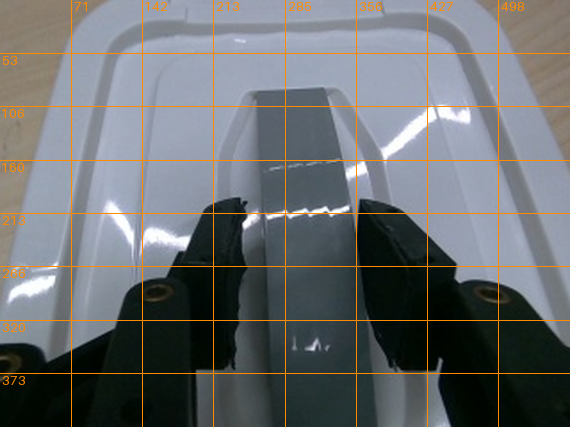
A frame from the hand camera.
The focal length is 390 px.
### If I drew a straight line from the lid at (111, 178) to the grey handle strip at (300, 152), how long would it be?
~0.065 m

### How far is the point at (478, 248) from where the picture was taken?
~0.128 m

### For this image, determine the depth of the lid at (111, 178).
~0.129 m

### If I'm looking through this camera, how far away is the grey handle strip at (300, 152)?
~0.118 m

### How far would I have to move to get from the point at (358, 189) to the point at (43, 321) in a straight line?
~0.104 m

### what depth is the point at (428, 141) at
~0.144 m

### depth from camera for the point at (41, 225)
~0.116 m

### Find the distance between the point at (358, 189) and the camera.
~0.134 m

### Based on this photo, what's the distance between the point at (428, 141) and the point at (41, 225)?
~0.134 m

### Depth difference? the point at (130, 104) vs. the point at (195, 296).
~0.068 m

